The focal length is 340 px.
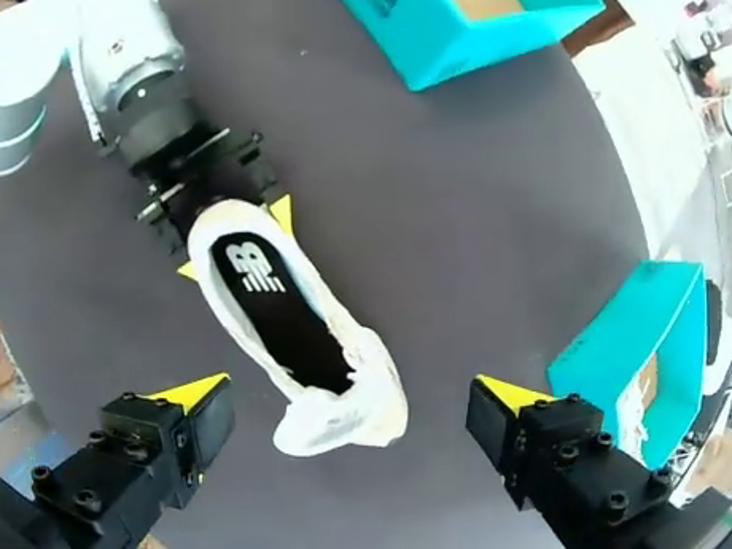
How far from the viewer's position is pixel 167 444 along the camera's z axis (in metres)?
0.060

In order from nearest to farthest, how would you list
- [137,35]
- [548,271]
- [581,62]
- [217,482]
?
1. [137,35]
2. [217,482]
3. [548,271]
4. [581,62]

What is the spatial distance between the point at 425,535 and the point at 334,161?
558mm

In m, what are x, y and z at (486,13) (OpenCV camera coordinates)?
(0.179, -0.373, 0.352)

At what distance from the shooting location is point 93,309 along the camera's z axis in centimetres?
28.7

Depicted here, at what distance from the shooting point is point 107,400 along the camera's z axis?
296 millimetres

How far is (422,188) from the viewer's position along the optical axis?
359 mm

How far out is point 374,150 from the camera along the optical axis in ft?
1.131

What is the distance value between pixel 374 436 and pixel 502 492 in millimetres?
322

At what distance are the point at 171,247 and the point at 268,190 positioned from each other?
0.102 m

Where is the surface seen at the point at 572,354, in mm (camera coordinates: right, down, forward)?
(298, 117, 409)

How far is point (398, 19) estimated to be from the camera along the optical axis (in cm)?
27.1

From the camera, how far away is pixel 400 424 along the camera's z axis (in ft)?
1.035

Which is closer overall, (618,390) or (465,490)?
(618,390)

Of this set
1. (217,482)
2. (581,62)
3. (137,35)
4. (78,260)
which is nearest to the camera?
(137,35)

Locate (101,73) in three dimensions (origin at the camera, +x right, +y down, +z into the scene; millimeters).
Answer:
(-212, -159, 169)

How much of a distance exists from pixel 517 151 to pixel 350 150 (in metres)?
0.222

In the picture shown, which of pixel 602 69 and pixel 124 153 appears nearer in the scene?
pixel 124 153

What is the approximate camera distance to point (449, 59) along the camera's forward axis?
275 mm

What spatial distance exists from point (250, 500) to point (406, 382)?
0.259 metres

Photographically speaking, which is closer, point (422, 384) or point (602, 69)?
point (422, 384)

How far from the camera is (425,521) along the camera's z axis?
1.332ft

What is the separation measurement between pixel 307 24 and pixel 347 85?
0.100 m
